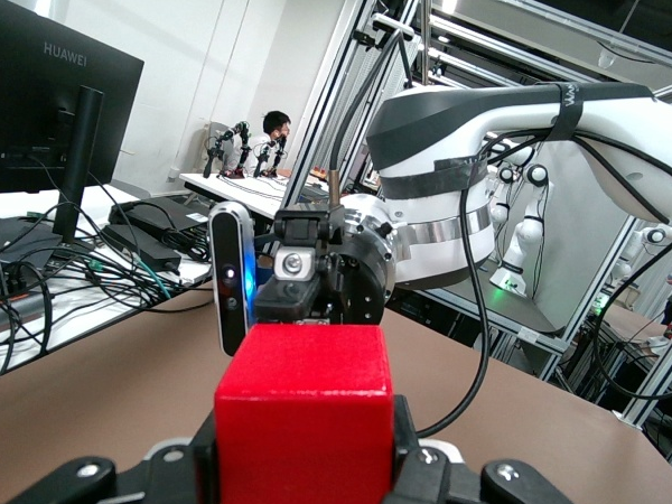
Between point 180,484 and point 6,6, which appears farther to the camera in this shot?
point 6,6

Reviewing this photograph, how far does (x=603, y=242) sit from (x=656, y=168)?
6.387 feet

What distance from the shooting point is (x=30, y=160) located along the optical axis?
0.85 m

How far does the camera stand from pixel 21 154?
2.691 ft

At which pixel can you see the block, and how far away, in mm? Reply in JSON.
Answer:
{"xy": [304, 417], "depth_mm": 111}

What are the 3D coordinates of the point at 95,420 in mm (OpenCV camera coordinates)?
(-297, 209, 534)

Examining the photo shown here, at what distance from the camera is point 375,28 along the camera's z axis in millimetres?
1255

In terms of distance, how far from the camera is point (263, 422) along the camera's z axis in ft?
0.37

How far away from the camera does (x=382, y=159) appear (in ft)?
1.23

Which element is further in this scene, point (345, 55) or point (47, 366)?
point (345, 55)

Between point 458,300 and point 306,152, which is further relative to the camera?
point 458,300

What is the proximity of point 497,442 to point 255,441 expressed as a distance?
88.8 cm

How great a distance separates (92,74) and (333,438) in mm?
1030

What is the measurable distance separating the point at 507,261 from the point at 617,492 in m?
1.70

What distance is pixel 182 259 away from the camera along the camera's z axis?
1128 millimetres

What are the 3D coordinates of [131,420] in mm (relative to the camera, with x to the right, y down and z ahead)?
(-263, 217, 556)

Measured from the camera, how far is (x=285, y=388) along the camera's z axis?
115mm

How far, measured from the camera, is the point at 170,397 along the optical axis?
626mm
